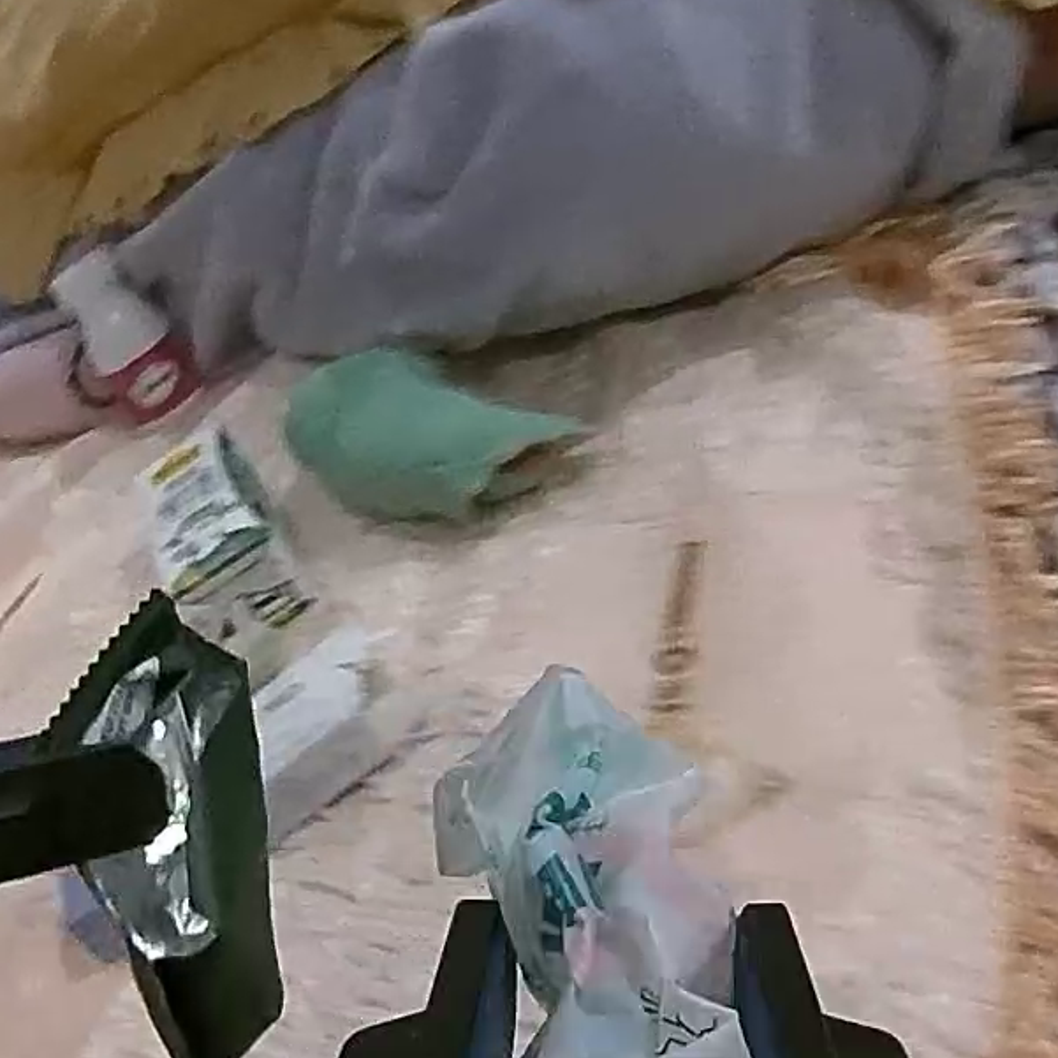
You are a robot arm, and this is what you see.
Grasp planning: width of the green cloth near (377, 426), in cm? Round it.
I'd estimate 5 centimeters.
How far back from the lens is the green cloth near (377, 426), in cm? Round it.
The camera is 38 centimeters from the green cloth near (377, 426).
